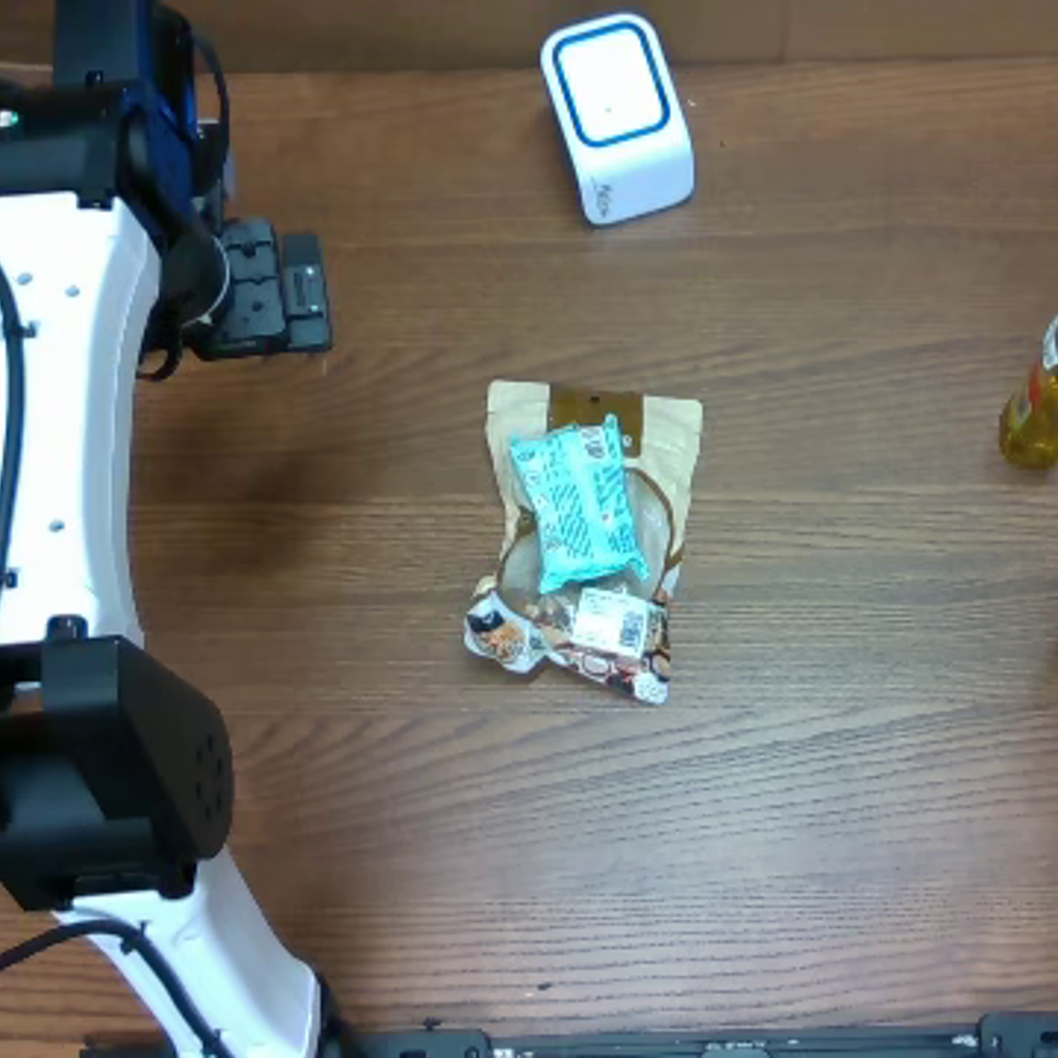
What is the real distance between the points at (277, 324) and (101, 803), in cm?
30.6
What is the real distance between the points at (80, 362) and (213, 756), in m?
0.157
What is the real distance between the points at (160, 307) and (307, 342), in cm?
8.8
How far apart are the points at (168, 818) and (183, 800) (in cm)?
0.8
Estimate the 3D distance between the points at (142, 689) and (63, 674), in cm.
2.6
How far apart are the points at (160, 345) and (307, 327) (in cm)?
7.5
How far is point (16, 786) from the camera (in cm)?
48.3
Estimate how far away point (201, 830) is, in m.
0.499
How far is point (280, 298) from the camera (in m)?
0.701
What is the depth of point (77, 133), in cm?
51.4
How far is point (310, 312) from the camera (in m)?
0.722
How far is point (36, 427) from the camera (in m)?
0.471
